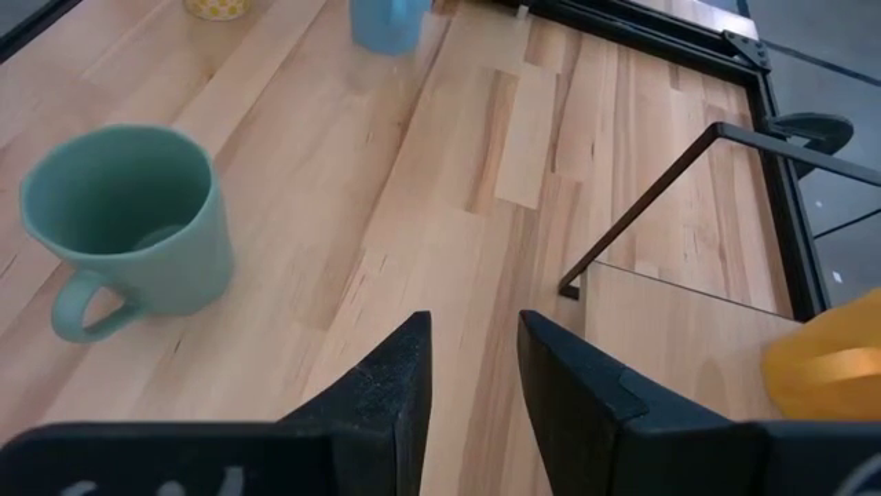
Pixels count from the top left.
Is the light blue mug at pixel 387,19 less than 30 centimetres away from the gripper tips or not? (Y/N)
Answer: N.
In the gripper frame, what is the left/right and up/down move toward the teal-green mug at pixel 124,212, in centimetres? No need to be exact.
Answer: Left by 21 centimetres / down by 2 centimetres.
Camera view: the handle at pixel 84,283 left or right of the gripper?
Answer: Left.
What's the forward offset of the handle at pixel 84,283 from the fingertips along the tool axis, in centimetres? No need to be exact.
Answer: Roughly 10 centimetres.
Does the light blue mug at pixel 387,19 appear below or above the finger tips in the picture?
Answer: Above.
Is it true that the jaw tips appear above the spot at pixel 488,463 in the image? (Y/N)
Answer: Y.
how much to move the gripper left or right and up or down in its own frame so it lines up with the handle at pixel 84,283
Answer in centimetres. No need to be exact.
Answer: Left by 18 centimetres / down by 3 centimetres.
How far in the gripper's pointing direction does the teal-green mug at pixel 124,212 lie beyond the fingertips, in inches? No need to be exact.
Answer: Roughly 7 inches.
